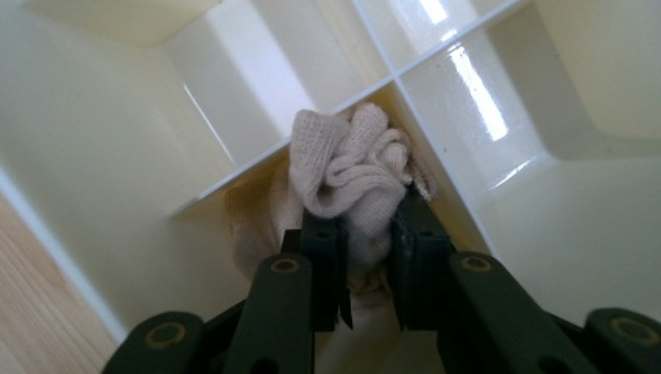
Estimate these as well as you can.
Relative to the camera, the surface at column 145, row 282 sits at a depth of 0.060 m.
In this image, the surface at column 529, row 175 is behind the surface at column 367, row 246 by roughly 0.037 m.
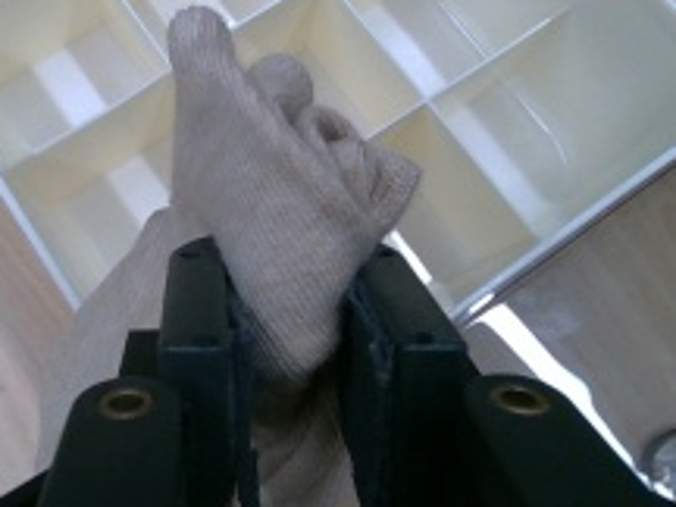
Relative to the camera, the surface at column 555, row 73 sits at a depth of 0.274 m.
